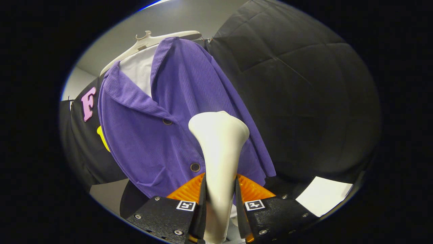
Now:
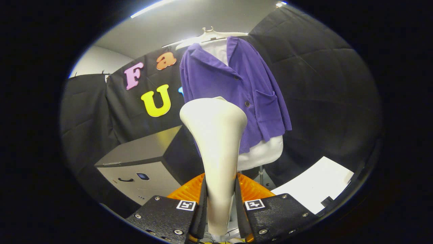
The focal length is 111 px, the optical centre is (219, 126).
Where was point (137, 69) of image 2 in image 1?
[91, 96]
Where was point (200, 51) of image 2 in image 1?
[113, 76]
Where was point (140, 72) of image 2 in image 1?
[93, 99]
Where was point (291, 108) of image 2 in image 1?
[270, 128]
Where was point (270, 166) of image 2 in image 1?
hidden
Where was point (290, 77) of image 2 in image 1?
[266, 88]
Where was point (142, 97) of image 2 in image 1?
[97, 131]
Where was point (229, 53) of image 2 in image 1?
[154, 68]
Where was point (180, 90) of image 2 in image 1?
hidden
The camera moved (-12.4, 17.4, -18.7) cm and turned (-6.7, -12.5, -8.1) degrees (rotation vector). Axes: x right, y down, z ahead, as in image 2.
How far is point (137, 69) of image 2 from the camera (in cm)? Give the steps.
Same point in image 1: (91, 96)
Lens distortion: too large to triangulate
Estimated depth: about 81.2 cm
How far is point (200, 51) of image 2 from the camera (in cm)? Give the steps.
Same point in image 1: (113, 76)
Lens distortion: too large to triangulate
Estimated depth: about 36.5 cm
